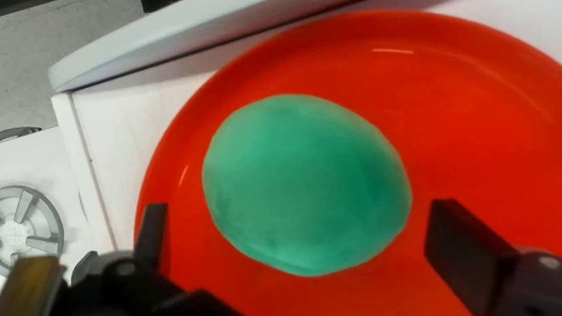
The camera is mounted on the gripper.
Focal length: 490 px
- Which way across the photo must the orange plate at (513, 128) be dragged so that it reaches the green plush toy? Pick right or left.
[A] right
[B] left
- B
- Which direction in the image, down or up, should the green plush toy be moved toward the orange plate at (513, 128)?
[A] down
[B] up
- B
- Does the green plush toy have a width above 8.7 centimeters?
[A] Yes
[B] No
- B
